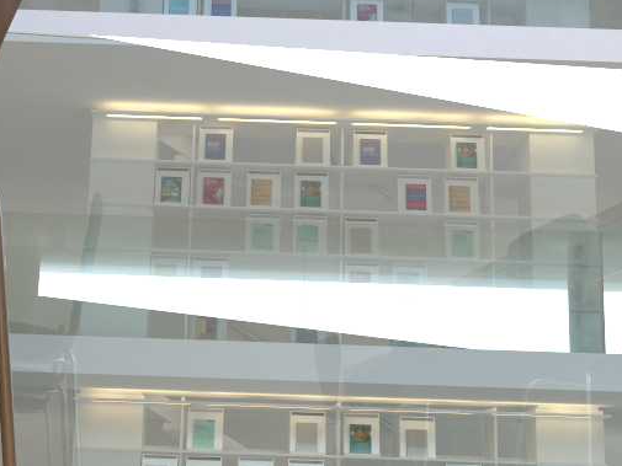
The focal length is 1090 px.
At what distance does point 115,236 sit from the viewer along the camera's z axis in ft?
5.24

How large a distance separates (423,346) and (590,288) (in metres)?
0.28

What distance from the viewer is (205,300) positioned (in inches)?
62.8

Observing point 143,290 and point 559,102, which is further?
point 559,102

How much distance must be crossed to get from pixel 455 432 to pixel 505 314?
195 millimetres

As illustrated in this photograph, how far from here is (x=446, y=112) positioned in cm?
172

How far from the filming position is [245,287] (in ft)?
5.29

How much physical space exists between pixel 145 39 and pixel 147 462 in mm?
640

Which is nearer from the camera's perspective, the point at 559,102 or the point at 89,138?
the point at 89,138

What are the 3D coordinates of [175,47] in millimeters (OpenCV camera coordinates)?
(-209, -286, 1676)

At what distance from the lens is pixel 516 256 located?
5.54ft

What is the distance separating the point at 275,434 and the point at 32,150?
0.55m

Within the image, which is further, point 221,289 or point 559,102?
point 559,102

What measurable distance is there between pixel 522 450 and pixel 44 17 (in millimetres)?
5791

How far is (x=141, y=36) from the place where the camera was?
682 cm

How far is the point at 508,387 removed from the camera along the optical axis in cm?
164

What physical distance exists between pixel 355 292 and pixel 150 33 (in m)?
5.47

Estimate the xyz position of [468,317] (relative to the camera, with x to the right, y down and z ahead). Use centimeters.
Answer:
(23, 13, 166)

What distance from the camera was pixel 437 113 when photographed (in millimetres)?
1719

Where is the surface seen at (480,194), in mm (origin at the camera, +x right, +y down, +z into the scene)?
(259, -58, 1701)

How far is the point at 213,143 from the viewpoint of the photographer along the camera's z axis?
1.65 meters
